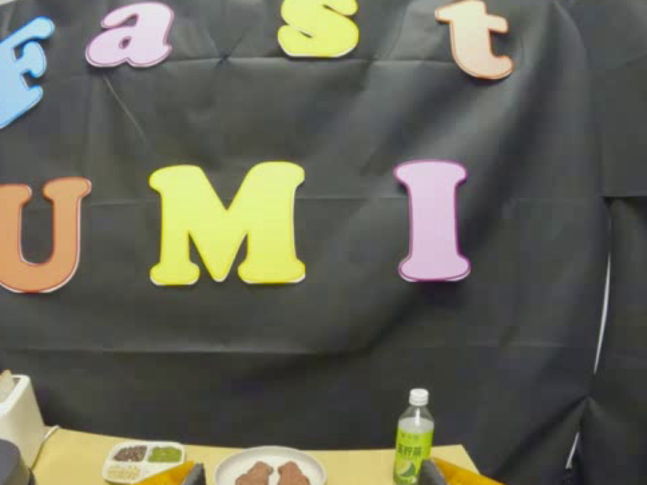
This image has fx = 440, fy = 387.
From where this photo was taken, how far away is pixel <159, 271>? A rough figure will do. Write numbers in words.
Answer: Ninety-three centimetres.
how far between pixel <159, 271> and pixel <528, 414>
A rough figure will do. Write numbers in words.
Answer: One hundred centimetres.
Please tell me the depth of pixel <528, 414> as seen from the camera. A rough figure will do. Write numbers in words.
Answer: Ninety-three centimetres.
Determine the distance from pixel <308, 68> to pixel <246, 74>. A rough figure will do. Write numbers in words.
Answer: Fifteen centimetres.
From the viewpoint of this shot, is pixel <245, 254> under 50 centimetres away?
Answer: No.
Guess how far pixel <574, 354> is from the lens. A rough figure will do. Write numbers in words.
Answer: Ninety-three centimetres.
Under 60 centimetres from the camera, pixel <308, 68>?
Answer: No.
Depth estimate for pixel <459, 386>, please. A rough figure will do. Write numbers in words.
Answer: Ninety-four centimetres.
